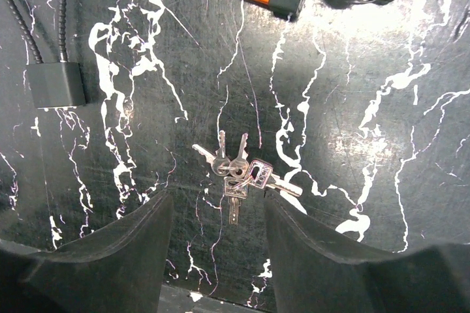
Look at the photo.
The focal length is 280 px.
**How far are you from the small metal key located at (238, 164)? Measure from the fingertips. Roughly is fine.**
Around 2in

